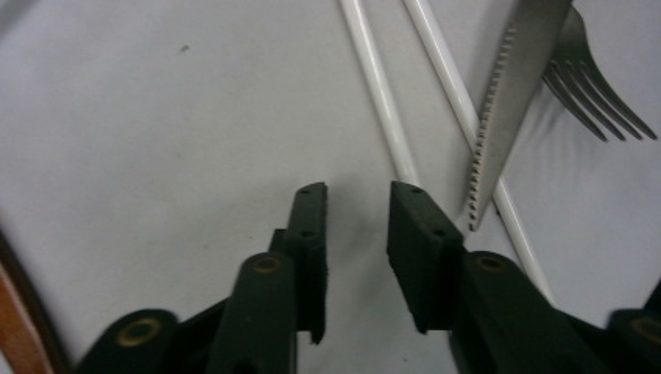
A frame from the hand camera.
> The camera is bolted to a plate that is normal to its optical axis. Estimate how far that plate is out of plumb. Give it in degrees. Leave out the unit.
84
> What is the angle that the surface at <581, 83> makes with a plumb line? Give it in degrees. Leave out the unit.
59
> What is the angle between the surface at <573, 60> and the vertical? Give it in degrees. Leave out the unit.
83
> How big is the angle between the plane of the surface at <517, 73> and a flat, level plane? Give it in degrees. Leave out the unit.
12
